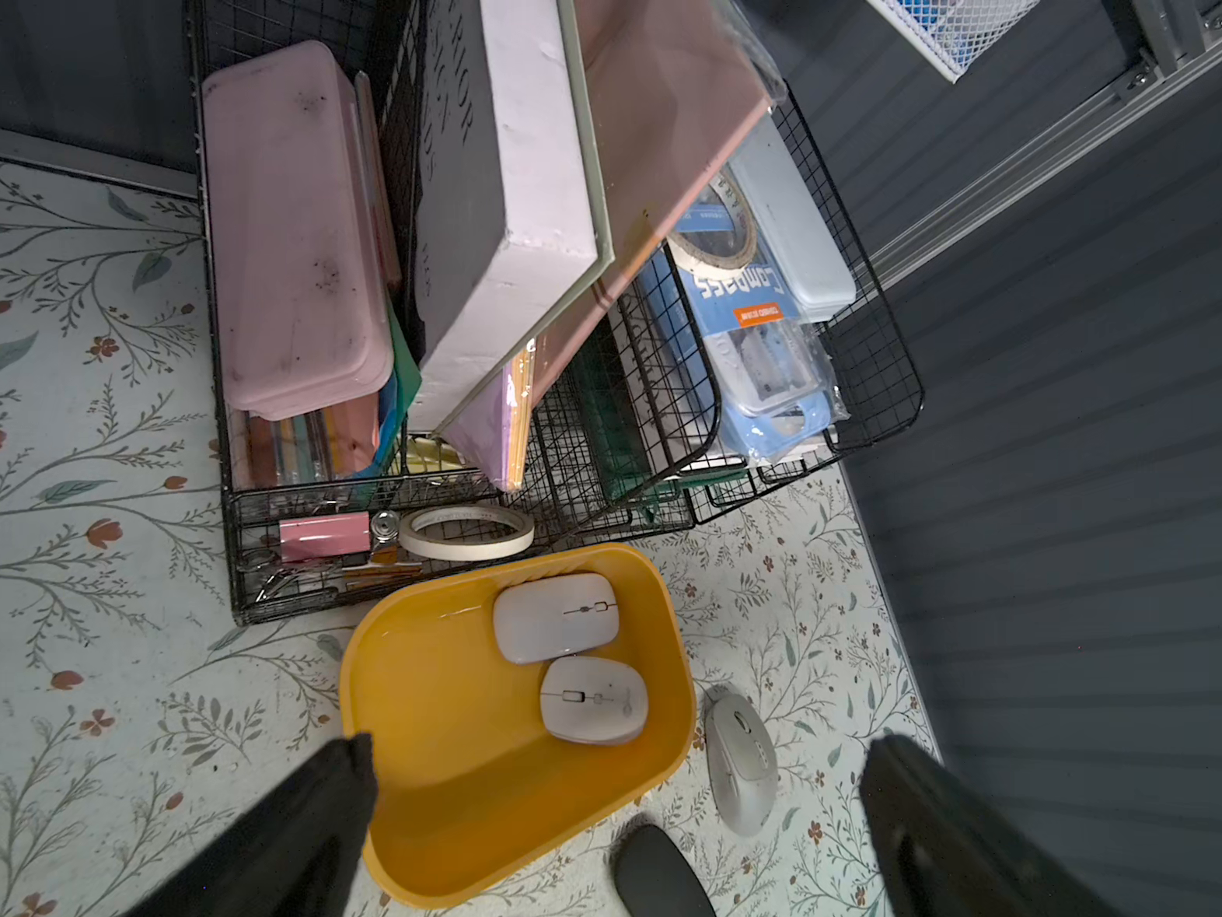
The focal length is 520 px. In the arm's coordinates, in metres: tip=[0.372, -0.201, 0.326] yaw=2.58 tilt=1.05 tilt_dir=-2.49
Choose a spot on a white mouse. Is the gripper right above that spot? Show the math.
White mouse: at (593, 691)
Where the gripper would land: (352, 756)
Error right in the picture ≈ 0.156 m
Error up in the picture ≈ 0.041 m
Picture right, in the arm's axes = (cos(yaw), sin(yaw)) = (cos(2.58), sin(2.58)) = (-0.846, 0.533)
Picture up, in the arm's axes = (-sin(yaw), cos(yaw)) = (-0.533, -0.846)
Move = error right × picture right + error up × picture up = 0.156 × (-0.846, 0.533) + 0.041 × (-0.533, -0.846) = (-0.154, 0.048) m
Target = tip + move = (0.372, -0.201) + (-0.154, 0.048) = (0.218, -0.153) m
Length of the move = √((-0.154)² + 0.048²) = 0.161 m
Lined up (within 0.02 m)? 0.161 ≥ 0.02, so no
